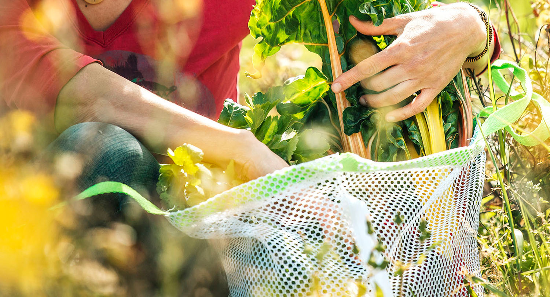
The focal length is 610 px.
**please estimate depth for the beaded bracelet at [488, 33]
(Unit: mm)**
675 millimeters

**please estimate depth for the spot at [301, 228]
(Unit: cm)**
53.5 centimeters

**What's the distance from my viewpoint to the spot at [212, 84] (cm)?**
91.4 centimeters

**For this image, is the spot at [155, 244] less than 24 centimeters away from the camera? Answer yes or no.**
No

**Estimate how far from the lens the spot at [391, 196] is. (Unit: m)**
0.544 meters

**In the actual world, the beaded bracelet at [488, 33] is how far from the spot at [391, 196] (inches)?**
9.9 inches

